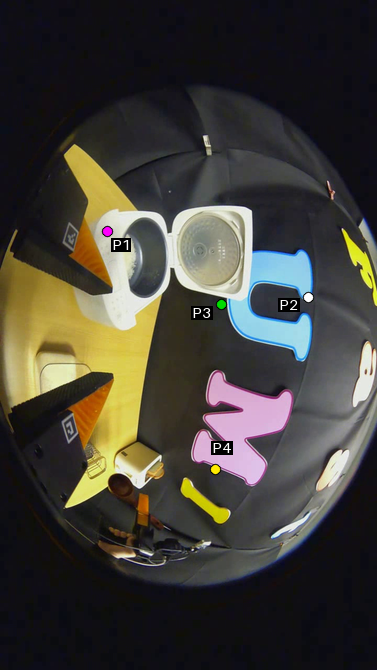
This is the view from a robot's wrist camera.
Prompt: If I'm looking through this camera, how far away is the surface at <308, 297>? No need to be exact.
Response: ~14 inches

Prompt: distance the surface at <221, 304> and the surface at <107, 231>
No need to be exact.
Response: ~16 inches

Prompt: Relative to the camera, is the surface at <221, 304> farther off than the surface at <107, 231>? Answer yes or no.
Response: yes

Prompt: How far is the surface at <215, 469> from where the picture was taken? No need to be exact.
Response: ~17 inches

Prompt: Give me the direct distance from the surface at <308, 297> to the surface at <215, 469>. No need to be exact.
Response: ~25 inches

